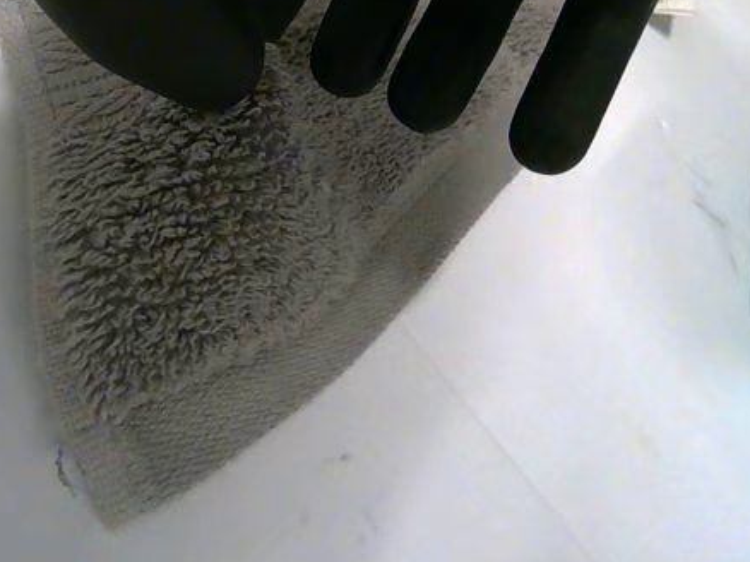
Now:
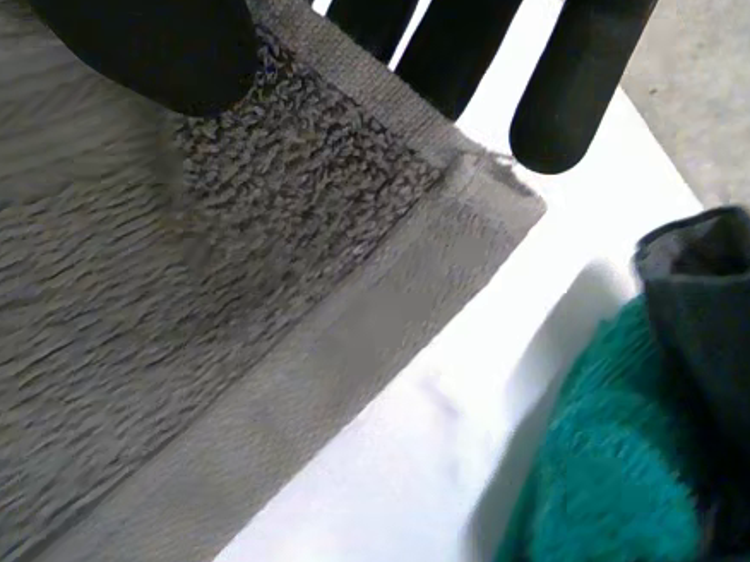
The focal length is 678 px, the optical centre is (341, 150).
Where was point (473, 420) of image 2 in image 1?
[736, 229]
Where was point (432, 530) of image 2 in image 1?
[731, 295]
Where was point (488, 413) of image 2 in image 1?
[745, 226]
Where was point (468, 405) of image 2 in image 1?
[730, 219]
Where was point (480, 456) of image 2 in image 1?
[747, 253]
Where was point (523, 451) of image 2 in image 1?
out of view
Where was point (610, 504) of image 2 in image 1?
out of view
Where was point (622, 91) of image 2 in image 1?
out of view
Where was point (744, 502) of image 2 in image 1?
out of view
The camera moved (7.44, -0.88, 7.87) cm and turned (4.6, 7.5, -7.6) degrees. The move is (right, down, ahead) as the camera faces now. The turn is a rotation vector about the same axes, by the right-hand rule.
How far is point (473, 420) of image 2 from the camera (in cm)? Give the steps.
Same point in image 1: (736, 229)
Lens distortion: small
With the camera's turn undone = (736, 229) rotated by (-4.6, -7.5, 7.6) degrees = (614, 322)
Parallax in x = 614 - 473 = 141 px
Pixels from centre = 614 - 341 = 273 px
Depth = (focal length * move right - pixels from centre * move ahead) / parallax = (678 * 7.44 - 273 * 7.87) / 141 = (5044.32 - 2148.51) / 141 = 2895.81 / 141 = 20.5 cm
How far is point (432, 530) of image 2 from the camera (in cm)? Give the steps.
Same point in image 1: (731, 295)
Lens distortion: small
With the camera's turn undone = (731, 295) rotated by (-4.6, -7.5, 7.6) degrees = (603, 385)
Parallax in x = 603 - 432 = 171 px
Pixels from centre = 603 - 341 = 262 px
Depth = (focal length * move right - pixels from centre * move ahead) / parallax = (678 * 7.44 - 262 * 7.87) / 171 = (5044.32 - 2061.94) / 171 = 2982.38 / 171 = 17.4 cm
